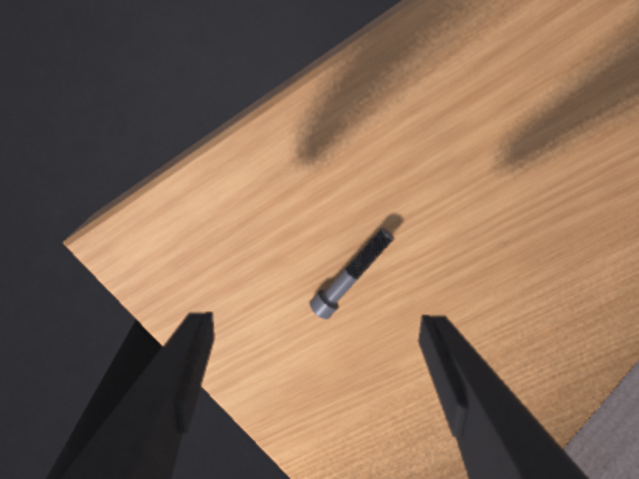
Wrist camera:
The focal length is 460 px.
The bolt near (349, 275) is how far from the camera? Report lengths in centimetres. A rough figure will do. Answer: roughly 16 cm
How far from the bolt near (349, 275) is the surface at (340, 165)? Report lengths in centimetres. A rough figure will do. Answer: roughly 4 cm
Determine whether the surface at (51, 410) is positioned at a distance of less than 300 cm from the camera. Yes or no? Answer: yes
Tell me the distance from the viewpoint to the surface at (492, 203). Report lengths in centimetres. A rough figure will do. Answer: roughly 15 cm
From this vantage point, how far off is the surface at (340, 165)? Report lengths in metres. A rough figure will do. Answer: roughly 0.15 m
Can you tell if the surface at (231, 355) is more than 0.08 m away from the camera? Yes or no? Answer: yes
